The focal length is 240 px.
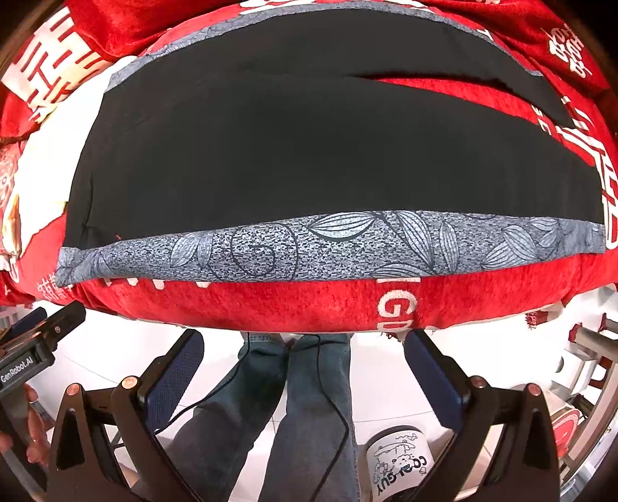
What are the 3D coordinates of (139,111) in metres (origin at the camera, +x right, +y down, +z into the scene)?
(-0.190, -0.174, 0.183)

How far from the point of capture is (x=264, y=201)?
0.532 feet

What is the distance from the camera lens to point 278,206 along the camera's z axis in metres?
0.162

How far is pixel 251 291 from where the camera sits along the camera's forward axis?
20.0 centimetres

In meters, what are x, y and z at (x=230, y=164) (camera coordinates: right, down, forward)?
(-0.055, -0.073, 0.161)

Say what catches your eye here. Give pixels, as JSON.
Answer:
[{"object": "thin black cable", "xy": [329, 401]}]

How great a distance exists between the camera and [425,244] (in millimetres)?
156

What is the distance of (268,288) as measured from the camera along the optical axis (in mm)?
196

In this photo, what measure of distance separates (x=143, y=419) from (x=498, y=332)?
3.042ft

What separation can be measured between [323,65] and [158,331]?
3.126 feet

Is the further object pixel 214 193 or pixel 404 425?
pixel 404 425

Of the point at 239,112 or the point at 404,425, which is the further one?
the point at 404,425

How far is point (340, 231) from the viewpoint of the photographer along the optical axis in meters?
0.160

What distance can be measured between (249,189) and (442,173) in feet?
0.481

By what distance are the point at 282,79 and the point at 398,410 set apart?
924 mm

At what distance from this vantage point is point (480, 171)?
0.148m

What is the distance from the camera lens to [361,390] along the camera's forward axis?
2.210 feet
